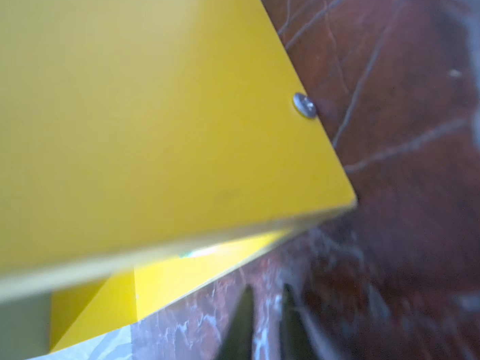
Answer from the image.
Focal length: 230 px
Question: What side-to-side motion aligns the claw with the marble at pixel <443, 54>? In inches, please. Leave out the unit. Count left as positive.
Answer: -1.7

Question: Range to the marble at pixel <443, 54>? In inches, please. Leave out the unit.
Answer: 2.2

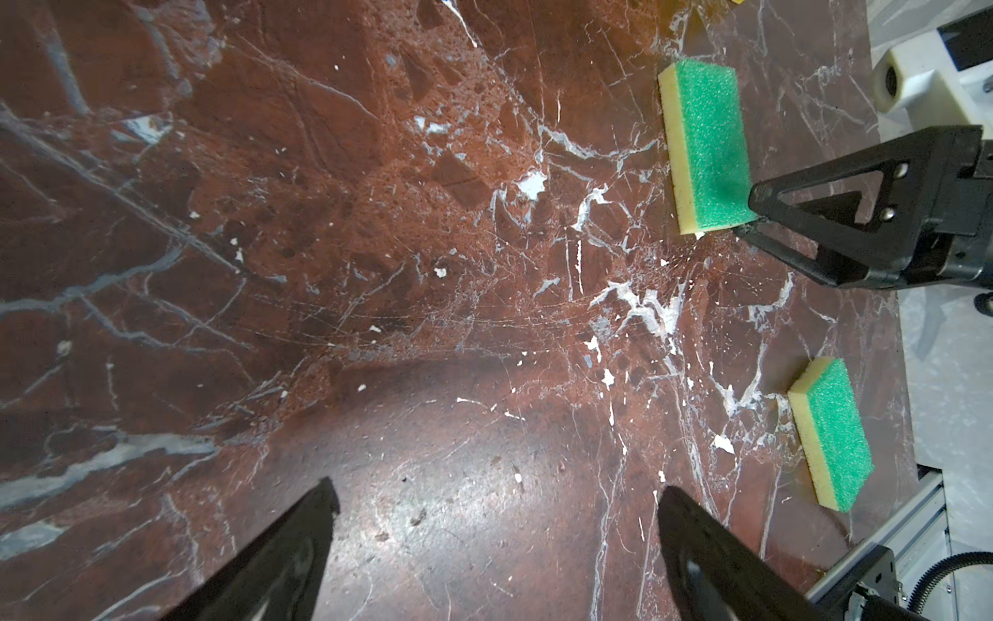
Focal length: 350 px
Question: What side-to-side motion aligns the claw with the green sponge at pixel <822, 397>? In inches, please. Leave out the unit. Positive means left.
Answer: -11.7

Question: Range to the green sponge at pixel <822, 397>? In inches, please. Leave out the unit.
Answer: 12.3

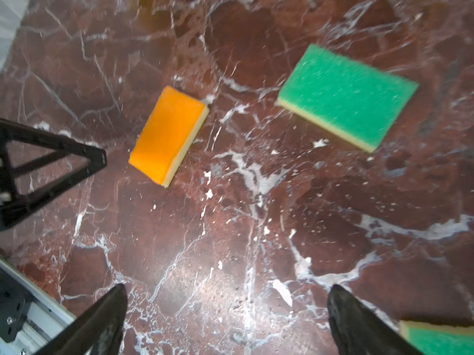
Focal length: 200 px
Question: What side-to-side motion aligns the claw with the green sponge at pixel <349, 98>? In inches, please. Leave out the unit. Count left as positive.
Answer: -5.0

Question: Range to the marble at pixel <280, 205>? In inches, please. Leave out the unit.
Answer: 9.1

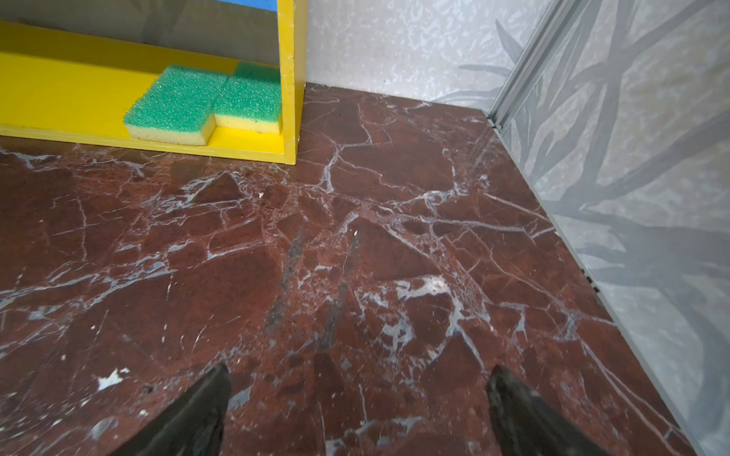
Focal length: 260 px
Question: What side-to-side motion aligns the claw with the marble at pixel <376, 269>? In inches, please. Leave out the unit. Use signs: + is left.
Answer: -0.7

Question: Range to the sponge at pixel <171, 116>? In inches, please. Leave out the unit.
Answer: 10.2

